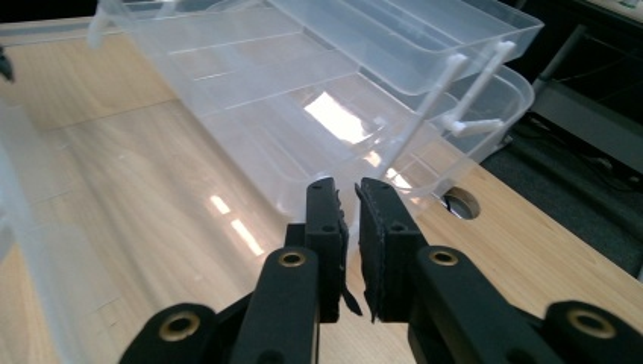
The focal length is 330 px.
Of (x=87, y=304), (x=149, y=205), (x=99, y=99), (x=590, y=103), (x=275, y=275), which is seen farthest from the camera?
(x=590, y=103)

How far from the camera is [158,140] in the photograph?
1.169 feet

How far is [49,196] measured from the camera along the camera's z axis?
288mm

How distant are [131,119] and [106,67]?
121mm

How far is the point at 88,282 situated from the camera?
24.6 cm

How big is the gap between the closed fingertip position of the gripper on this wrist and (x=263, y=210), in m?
0.217

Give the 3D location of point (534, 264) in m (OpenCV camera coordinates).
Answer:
(0.222, 0.086, 0.340)

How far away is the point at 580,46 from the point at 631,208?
0.785 metres

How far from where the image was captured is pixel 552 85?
1.366m

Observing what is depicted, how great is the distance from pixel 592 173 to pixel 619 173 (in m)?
0.133

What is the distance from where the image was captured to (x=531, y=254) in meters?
0.349

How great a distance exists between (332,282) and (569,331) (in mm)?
46

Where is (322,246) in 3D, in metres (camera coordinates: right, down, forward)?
(0.000, 0.015, 0.079)

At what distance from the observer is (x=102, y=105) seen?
0.378 meters

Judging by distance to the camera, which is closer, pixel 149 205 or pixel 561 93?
pixel 149 205

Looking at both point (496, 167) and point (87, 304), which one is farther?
point (496, 167)

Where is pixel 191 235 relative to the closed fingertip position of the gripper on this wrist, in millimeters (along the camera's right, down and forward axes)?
(-122, 41, 175)

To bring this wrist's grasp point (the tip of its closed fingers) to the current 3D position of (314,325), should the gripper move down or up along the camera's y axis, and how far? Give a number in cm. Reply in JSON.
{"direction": "down", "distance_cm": 1.7}

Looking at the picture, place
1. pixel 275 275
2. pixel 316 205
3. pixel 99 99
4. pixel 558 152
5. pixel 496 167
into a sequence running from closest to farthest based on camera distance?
pixel 275 275 → pixel 316 205 → pixel 99 99 → pixel 496 167 → pixel 558 152

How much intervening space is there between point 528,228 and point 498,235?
48 mm

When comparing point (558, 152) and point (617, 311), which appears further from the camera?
point (558, 152)

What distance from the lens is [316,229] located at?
0.262 ft

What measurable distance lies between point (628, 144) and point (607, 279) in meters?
1.290

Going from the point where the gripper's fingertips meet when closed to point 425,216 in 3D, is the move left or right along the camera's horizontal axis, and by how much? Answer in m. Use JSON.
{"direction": "right", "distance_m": 0.105}

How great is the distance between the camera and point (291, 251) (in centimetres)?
7.3

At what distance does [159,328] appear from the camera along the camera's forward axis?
2.12 inches

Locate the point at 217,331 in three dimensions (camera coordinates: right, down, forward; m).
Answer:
(-0.018, 0.026, 0.057)
